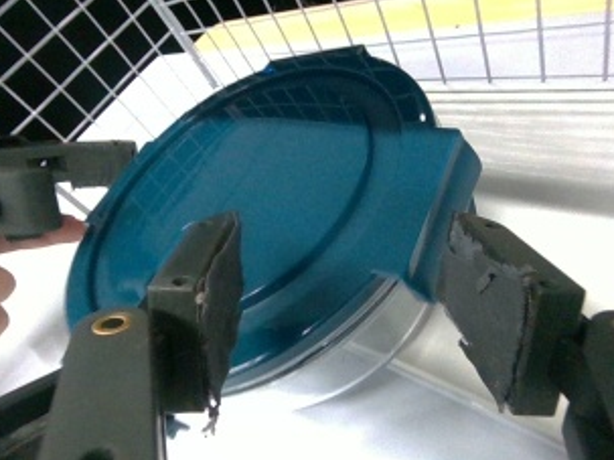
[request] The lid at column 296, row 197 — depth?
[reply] Around 15.8 cm.
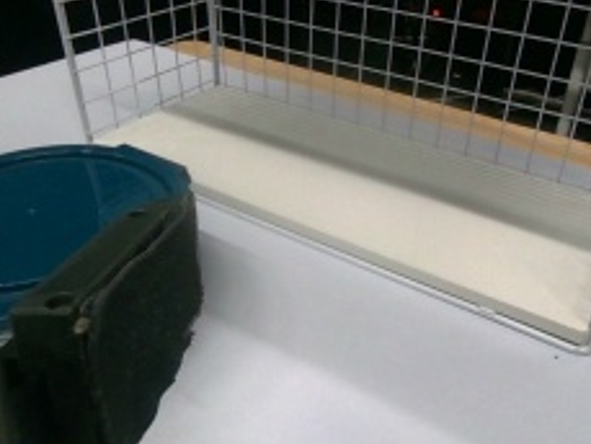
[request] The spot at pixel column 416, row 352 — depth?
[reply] Around 29.8 cm.
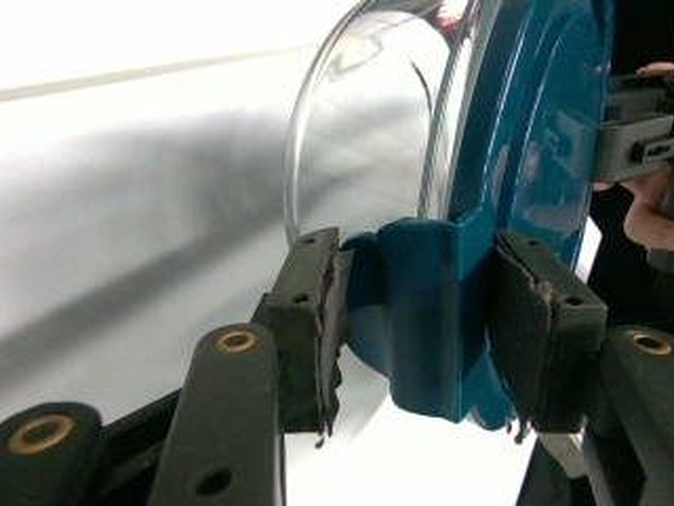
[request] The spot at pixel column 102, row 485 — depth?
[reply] Around 5.9 cm.
